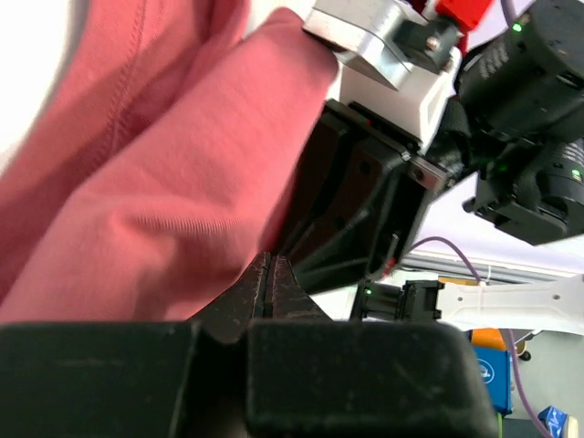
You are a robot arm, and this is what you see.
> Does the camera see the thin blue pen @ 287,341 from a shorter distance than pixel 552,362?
Thin blue pen not visible.
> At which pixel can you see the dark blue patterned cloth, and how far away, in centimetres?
Dark blue patterned cloth not visible.
